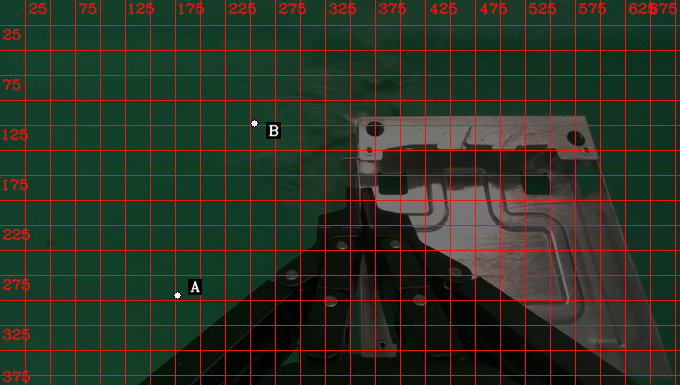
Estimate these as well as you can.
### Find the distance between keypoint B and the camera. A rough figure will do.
16 cm

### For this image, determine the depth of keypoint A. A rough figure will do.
17 cm

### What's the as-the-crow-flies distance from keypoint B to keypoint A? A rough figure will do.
9 cm

